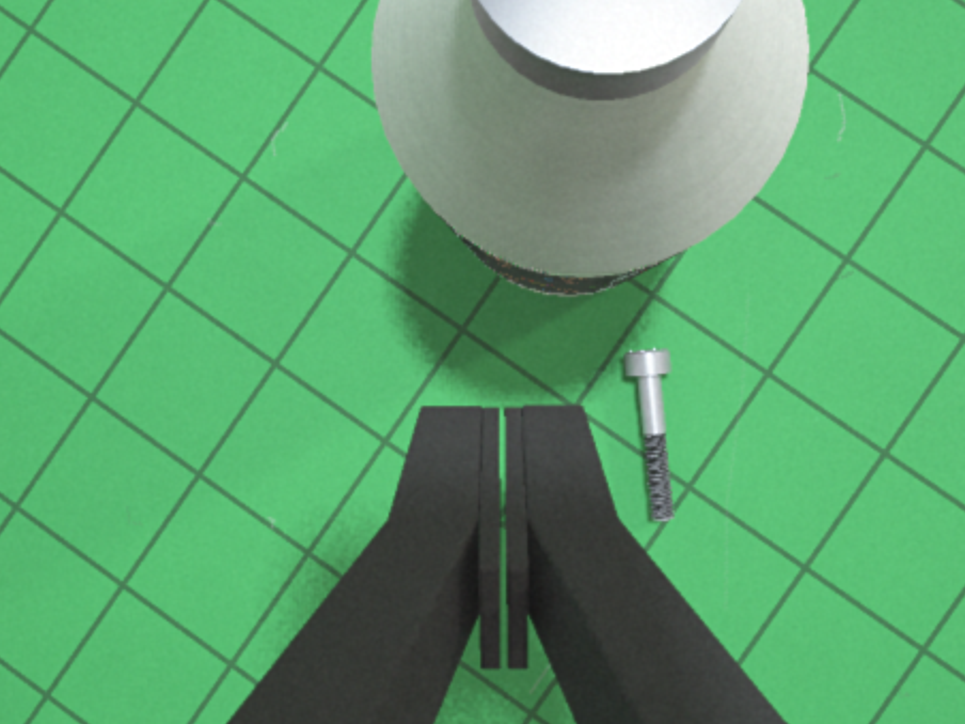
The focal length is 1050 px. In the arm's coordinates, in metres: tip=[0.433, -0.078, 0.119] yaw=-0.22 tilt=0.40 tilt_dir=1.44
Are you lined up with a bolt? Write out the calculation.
Bolt: pixel (654, 423)
Where the gripper would land: (518, 397)
Offset right in the image ≈ 0.033 m
Offset up in the image ≈ -0.007 m
Image right, in the arm's axes = (cos(yaw), sin(yaw)) = (cos(-0.22), sin(-0.22)) = (0.976, -0.218)
Image up, in the arm's axes = (-sin(yaw), cos(yaw)) = (0.218, 0.976)
Move = offset right * image right + offset up * image up = 0.033 * (0.976, -0.218) + (-0.007) * (0.218, 0.976) = (0.031, -0.014) m
New position = tip + move = (0.433, -0.078) + (0.031, -0.014) = (0.464, -0.092) m
Distance to move = sqrt(0.031^2 + (-0.014)^2) = 0.034 m
Lined up (within 0.02 m)? 0.034 >= 0.02, so no
